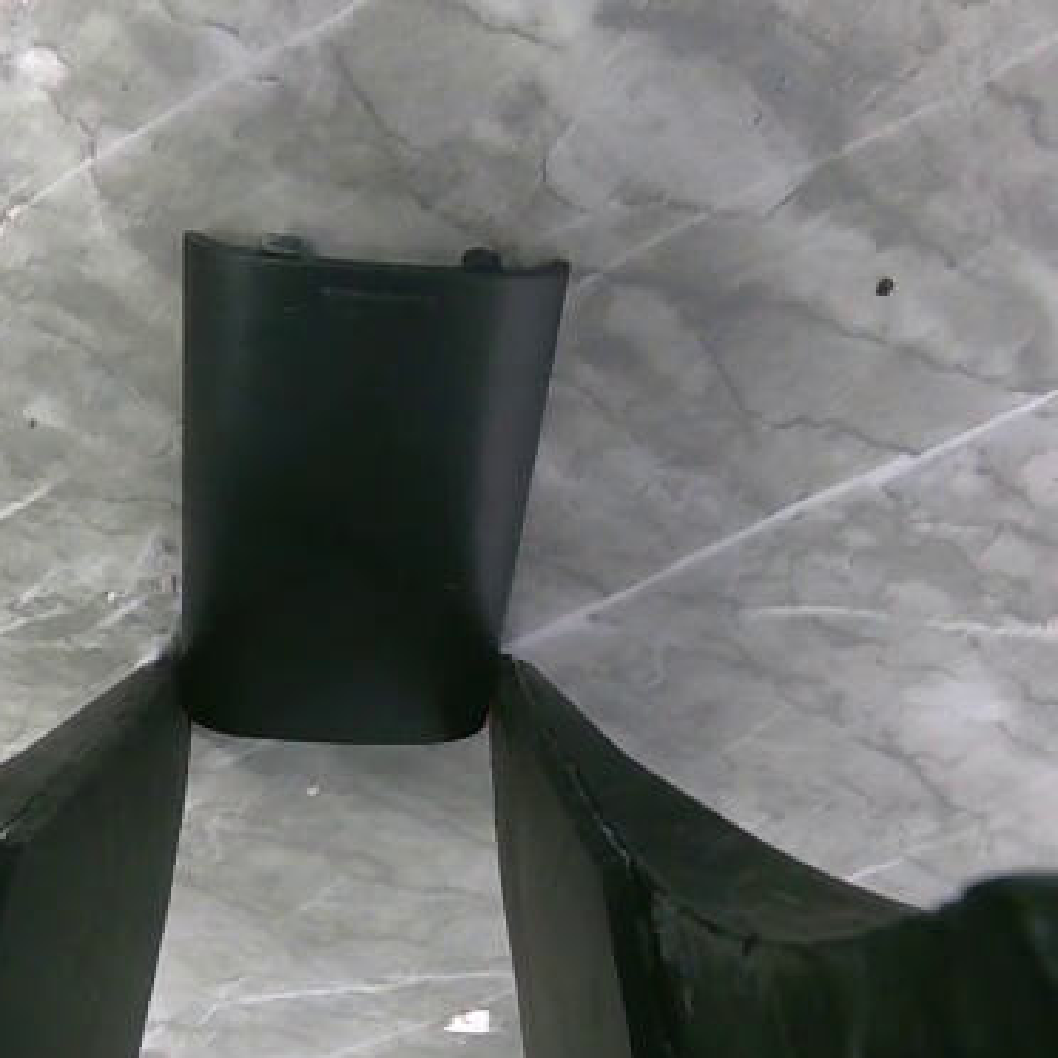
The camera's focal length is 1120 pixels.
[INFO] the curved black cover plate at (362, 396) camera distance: 11.7 centimeters
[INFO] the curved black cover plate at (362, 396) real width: 3.9 centimeters
